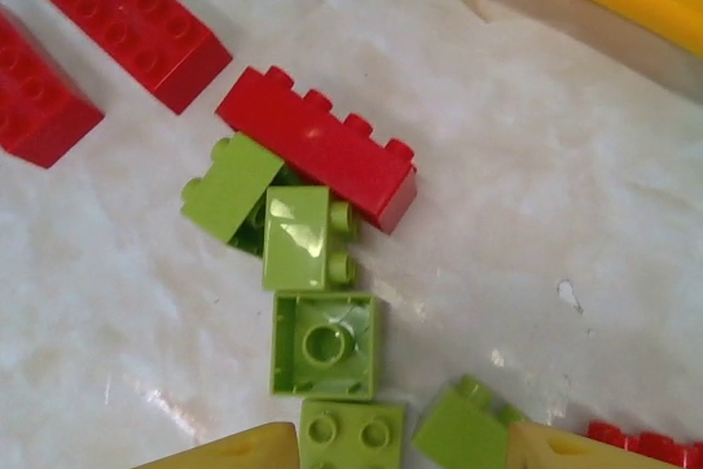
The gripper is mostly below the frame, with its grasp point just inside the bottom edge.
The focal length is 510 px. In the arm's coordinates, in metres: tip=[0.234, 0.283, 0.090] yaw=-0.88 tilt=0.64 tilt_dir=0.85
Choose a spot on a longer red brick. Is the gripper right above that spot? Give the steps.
Longer red brick: pixel (319, 148)
Spot straight below the gripper: (421, 414)
Gap right in the picture ≈ -0.030 m
Gap up in the picture ≈ 0.078 m
Picture right, in the arm's axes = (cos(yaw), sin(yaw)) = (cos(-0.88), sin(-0.88)) = (0.637, -0.771)
Picture up, in the arm's axes = (-sin(yaw), cos(yaw)) = (0.771, 0.637)
Move = gap right * picture right + gap up * picture up = -0.030 * (0.637, -0.771) + 0.078 * (0.771, 0.637) = (0.041, 0.073) m
New position = tip + move = (0.234, 0.283) + (0.041, 0.073) = (0.275, 0.356) m
Length of the move = sqrt(0.041^2 + 0.073^2) = 0.084 m
Lined up (within 0.02 m)? 0.084 >= 0.02, so no
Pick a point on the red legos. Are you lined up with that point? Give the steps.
Red legos: pixel (137, 23)
Spot straight below the gripper: (421, 414)
Gap right in the picture ≈ -0.101 m
Gap up in the picture ≈ 0.132 m
Picture right, in the arm's axes = (cos(yaw), sin(yaw)) = (cos(-0.88), sin(-0.88)) = (0.637, -0.771)
Picture up, in the arm's axes = (-sin(yaw), cos(yaw)) = (0.771, 0.637)
Move = gap right * picture right + gap up * picture up = -0.101 * (0.637, -0.771) + 0.132 * (0.771, 0.637) = (0.037, 0.162) m
New position = tip + move = (0.234, 0.283) + (0.037, 0.162) = (0.271, 0.445) m
Length of the move = sqrt(0.037^2 + 0.162^2) = 0.166 m
Lined up (within 0.02 m)? 0.166 >= 0.02, so no
